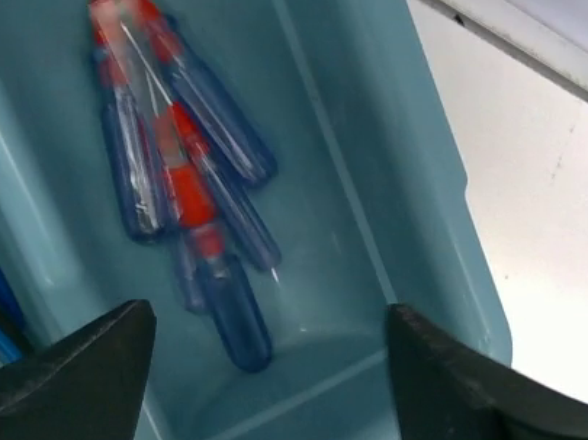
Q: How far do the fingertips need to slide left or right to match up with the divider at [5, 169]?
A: left by 8.0 cm
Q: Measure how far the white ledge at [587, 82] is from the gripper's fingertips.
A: 27.0 cm
